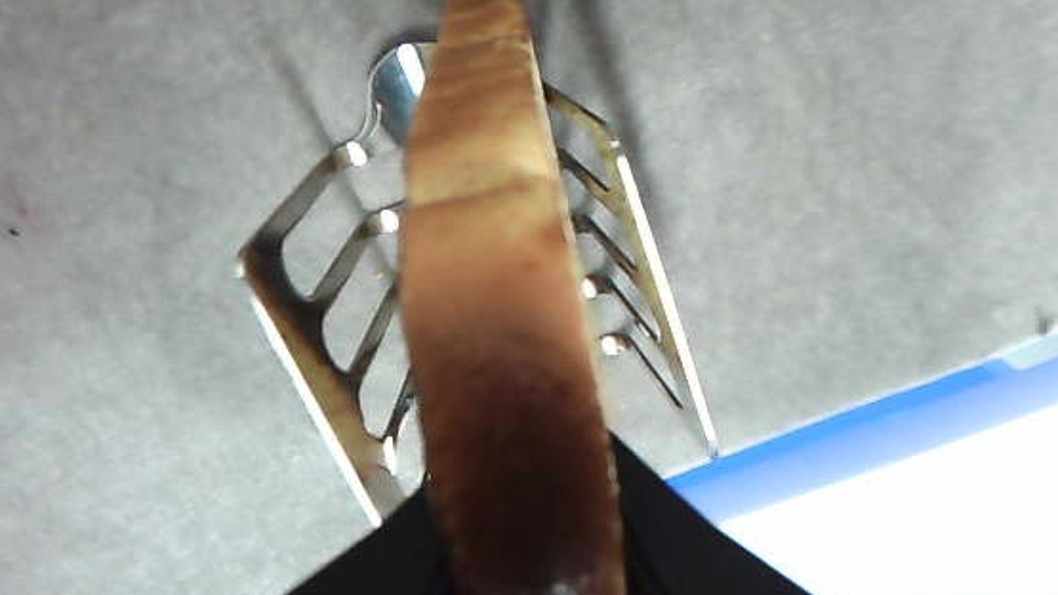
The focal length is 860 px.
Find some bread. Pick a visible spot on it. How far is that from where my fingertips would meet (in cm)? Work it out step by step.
Where the fingertips would meet: pixel (544, 448), depth ≈ 13.3 cm
Bread: pixel (523, 496), depth ≈ 8.0 cm
Forward = object depth - fingertip depth = 8.0 - 13.3 = -5.3 cm
Right of the fingertips ≈ -0.2 cm
Down from the fingertips ≈ -0.6 cm
Straight-line distance = √(forward² + right² + down²) = √((-5.3)² + (-0.2)² + (-0.6)²) = 5.3 cm
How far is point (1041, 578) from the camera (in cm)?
29.6
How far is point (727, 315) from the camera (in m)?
0.24
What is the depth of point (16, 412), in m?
0.23
